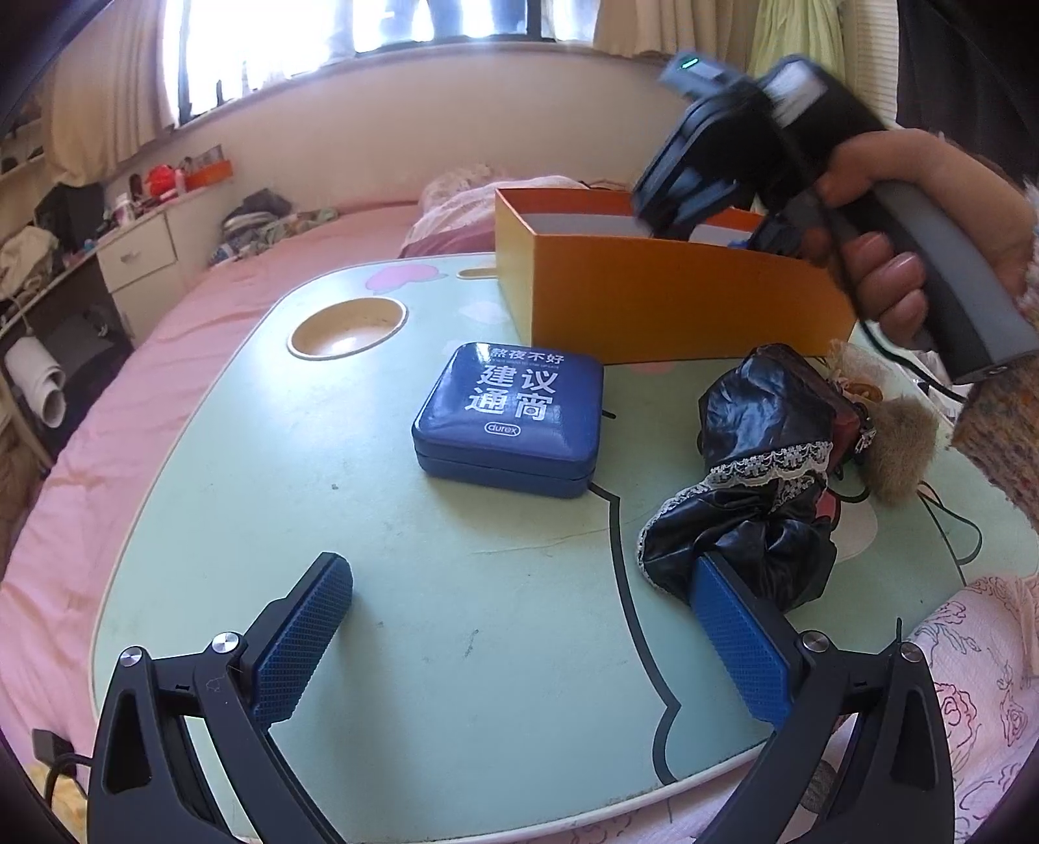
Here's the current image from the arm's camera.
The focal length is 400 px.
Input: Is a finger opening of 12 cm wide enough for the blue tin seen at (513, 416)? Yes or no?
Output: Yes.
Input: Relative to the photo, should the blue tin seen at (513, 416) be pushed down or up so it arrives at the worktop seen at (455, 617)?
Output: down
